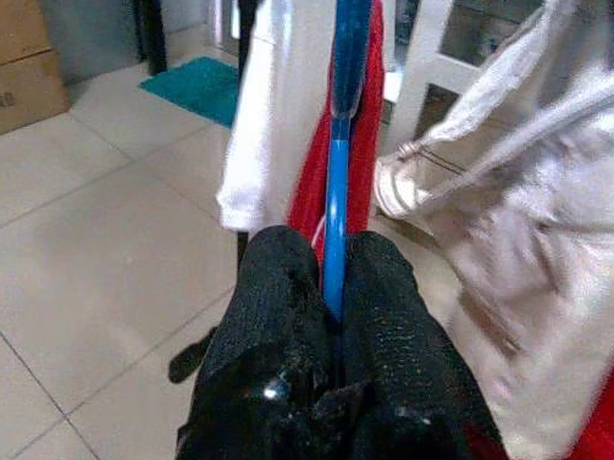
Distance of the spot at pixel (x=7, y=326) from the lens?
92.3 centimetres

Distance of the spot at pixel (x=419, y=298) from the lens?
7.7 centimetres

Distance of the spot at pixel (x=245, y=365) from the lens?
6.1 centimetres

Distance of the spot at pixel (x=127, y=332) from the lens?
94.3 centimetres

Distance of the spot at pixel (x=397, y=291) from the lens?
7.5 centimetres

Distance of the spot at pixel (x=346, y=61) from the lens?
8.2 centimetres

